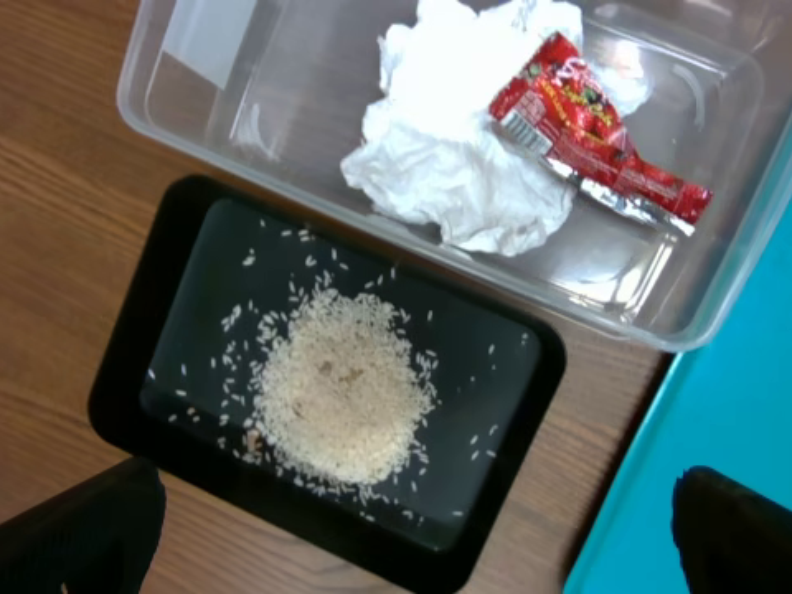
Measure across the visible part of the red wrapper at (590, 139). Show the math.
Actual size ≈ 13.0 cm
Edges: (522, 71), (683, 232)
Apparent size = √((683 - 522)² + (232 - 71)²) = 228 px
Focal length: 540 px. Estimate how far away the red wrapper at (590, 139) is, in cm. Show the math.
Distance from the camera = focal length × actual size / apparent size = 540 × 13.0 / 228 = 30.8 cm
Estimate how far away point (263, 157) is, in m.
0.37
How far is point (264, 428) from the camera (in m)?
0.38
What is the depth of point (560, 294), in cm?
34.7
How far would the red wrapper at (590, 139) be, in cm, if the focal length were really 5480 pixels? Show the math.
Distance from the camera = focal length × actual size / apparent size = 5480 × 13.0 / 228 = 312.5 cm
